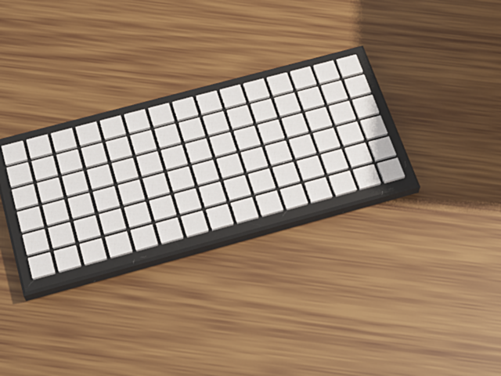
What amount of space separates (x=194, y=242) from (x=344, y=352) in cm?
13.3

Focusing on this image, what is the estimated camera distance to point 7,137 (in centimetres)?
88.0

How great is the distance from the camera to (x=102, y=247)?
837 millimetres

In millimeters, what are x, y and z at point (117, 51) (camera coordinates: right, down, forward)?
(-107, -110, 929)

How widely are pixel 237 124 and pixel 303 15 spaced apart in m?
0.124

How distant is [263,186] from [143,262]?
0.105 meters

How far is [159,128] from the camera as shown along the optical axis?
88.0 cm

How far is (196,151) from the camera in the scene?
2.857 feet

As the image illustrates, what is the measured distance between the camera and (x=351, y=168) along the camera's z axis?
2.848 ft

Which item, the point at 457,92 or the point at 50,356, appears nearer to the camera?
the point at 50,356

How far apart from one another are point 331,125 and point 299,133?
0.084 ft

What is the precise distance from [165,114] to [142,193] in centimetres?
6.8

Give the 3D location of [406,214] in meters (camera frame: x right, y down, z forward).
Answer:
(0.117, 0.020, 0.867)

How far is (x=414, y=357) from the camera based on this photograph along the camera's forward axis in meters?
0.819

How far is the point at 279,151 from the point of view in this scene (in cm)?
87.1

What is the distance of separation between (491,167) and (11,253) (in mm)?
367

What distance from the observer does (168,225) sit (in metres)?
0.844

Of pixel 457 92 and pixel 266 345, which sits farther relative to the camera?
pixel 457 92

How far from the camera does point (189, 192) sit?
33.70 inches

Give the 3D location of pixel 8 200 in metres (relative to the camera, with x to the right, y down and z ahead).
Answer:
(-0.179, 0.009, 0.856)
